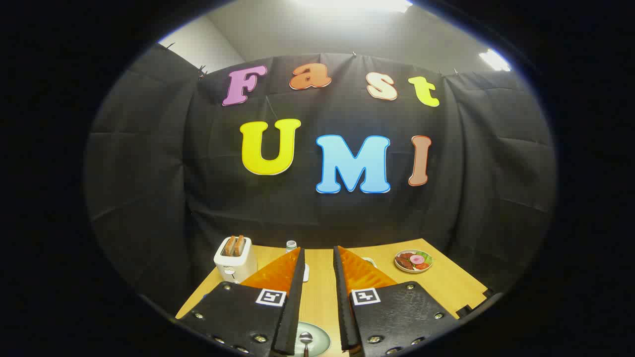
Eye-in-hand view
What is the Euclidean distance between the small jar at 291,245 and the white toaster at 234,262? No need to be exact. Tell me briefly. I'd say 225 mm.
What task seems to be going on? The gripper seems to be about to handle food or tableware on a breakfast table.
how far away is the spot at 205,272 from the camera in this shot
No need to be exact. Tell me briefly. The camera is 691 mm from the spot at 205,272.
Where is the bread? The bread is in the white toaster on the left of the table.
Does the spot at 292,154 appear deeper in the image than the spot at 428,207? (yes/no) no
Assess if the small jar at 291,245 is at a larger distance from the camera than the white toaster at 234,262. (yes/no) yes
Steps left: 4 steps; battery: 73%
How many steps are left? There are 4 steps left.
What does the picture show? A fisheye view shows a gripper over a wooden table with a toaster and plates, in front of a black curtain with colourful letters spelling "Fast UMI".
